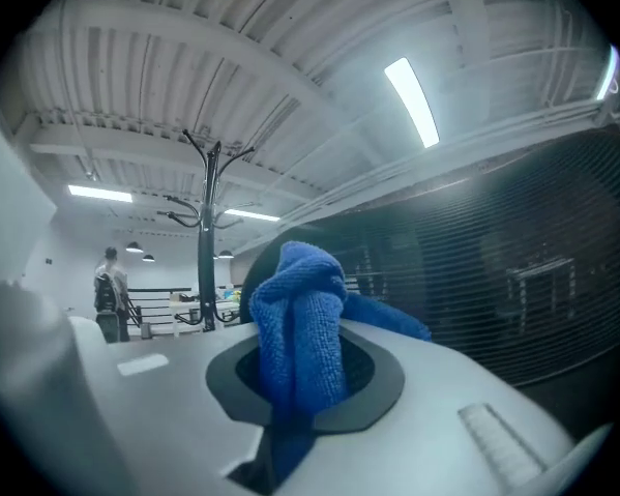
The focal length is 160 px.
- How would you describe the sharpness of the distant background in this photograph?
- Somewhat soft and lacking fine detail.
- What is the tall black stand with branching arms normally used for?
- It is normally used for hanging coats, hats and similar items.
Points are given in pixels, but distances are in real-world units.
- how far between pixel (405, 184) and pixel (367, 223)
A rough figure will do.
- 9 feet
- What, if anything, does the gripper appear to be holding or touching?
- It appears to be holding a bunched blue cloth.
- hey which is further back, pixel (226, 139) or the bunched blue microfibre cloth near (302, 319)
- pixel (226, 139)
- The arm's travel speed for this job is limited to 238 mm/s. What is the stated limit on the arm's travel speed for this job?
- 238 mm/s.
